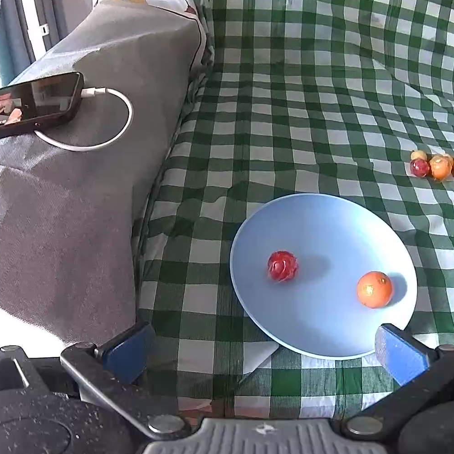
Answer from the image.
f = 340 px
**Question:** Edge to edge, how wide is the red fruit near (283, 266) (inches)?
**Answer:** ~1.2 inches.

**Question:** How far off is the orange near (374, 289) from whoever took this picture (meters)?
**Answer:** ~0.317 meters.

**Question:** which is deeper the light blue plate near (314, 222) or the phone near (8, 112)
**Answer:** The light blue plate.

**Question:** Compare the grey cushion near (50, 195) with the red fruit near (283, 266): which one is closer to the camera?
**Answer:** The grey cushion.

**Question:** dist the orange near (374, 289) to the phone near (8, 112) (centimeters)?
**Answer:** ~38.0 centimeters.

